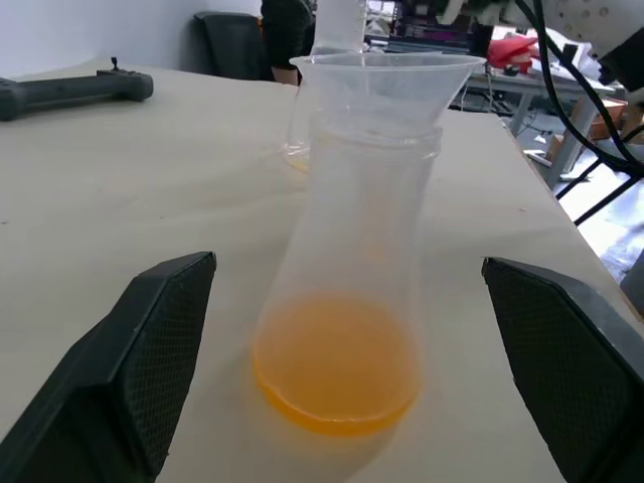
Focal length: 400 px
depth of the surface at x=621, y=325 (mm) = 64
farther object (the surface at x=597, y=33 | the surface at x=549, y=431) = surface at x=597, y=33
farther of the surface at x=373, y=447 and the surface at x=137, y=217 = surface at x=137, y=217
closer one (the surface at x=272, y=393, the surface at x=560, y=428) = surface at x=560, y=428
Euclidean distance the surface at x=560, y=428 to the surface at x=137, y=217 (mm) = 312
